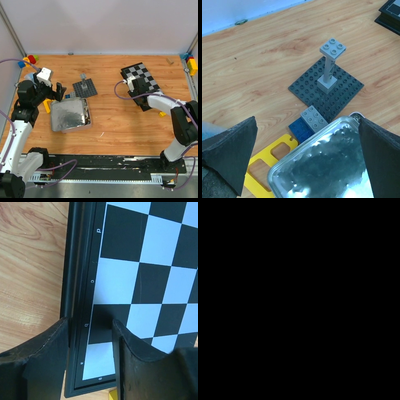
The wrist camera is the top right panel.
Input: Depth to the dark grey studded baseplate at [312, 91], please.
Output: approximately 16.3 inches
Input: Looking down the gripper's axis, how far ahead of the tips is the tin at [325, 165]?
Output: approximately 0.9 inches
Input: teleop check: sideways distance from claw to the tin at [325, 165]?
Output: right 1.1 inches
